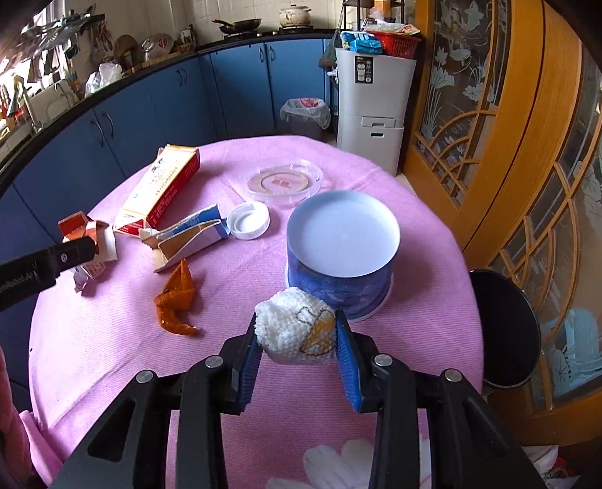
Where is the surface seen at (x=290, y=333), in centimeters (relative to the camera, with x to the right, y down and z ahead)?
(-0.4, 3.6, 9.0)

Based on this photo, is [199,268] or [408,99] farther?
[408,99]

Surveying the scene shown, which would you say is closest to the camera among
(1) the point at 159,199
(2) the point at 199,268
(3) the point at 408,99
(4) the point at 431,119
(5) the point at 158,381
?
(5) the point at 158,381

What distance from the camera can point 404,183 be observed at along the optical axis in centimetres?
118.6

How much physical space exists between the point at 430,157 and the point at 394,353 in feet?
3.529

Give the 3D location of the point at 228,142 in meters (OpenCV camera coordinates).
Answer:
(-0.112, -0.160, 0.333)

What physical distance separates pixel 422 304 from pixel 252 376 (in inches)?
5.31

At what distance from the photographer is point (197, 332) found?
0.153 m

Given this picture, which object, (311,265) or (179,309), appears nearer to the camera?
(311,265)

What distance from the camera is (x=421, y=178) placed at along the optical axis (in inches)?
41.11

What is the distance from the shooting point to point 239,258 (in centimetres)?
19.5

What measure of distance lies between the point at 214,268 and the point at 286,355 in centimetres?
12.3

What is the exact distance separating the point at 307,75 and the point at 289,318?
1.656 meters

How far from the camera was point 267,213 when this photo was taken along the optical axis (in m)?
0.215

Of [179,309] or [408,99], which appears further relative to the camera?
[408,99]

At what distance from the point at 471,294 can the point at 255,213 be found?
0.209 m

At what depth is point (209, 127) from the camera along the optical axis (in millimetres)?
1439

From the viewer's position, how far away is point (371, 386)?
0.064 metres

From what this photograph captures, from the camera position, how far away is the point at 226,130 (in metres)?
1.568

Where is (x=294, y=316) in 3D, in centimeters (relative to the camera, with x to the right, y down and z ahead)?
(-0.3, 2.9, 9.4)

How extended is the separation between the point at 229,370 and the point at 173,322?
0.337 feet

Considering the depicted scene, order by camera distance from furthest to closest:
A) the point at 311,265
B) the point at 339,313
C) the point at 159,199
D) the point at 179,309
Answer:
the point at 159,199, the point at 179,309, the point at 311,265, the point at 339,313

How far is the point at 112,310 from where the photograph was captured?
0.165m
